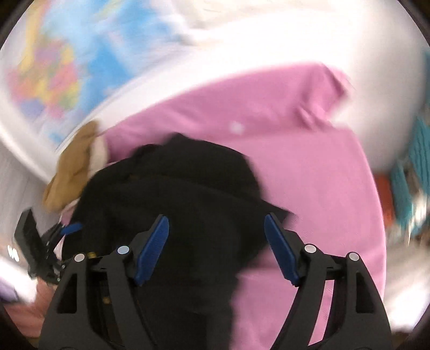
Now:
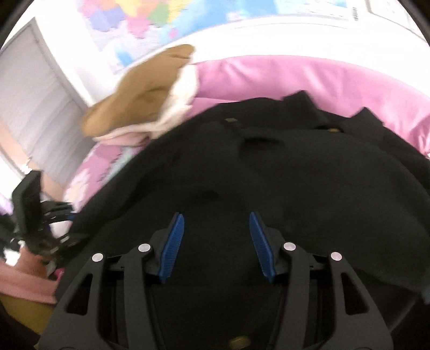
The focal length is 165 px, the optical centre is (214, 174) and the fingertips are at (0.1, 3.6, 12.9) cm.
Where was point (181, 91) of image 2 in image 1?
[98, 162]
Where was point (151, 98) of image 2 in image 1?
[79, 179]
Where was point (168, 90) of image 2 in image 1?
[86, 168]
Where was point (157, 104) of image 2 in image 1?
[84, 180]
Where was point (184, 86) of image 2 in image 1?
[99, 157]
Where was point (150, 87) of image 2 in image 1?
[77, 169]
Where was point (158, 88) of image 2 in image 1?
[81, 168]
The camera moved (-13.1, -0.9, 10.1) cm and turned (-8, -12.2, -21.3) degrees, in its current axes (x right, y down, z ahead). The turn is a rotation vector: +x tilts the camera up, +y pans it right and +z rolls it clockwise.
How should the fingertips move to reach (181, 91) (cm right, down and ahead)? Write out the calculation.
Match in image 1: (98, 162)
Lens distortion: too large to triangulate
Depth ≈ 28.4 cm
Right of the camera ≈ -6.3 cm
Down from the camera ≈ -16.0 cm
From the fingertips = (right, down, depth) − fingertips = (-6.3, -16.0, 28.4) − (0.1, 3.6, 12.9) = (-6.4, -19.6, 15.5) cm
If I closed now, would that point be between the fingertips? no
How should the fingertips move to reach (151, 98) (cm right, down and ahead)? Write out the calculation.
Match in image 1: (79, 179)
Lens distortion: too large to triangulate
Depth ≈ 23.9 cm
Right of the camera ≈ -10.4 cm
Down from the camera ≈ -12.5 cm
From the fingertips = (right, down, depth) − fingertips = (-10.4, -12.5, 23.9) − (0.1, 3.6, 12.9) = (-10.5, -16.1, 11.0) cm
If I closed now, would that point be between the fingertips? no
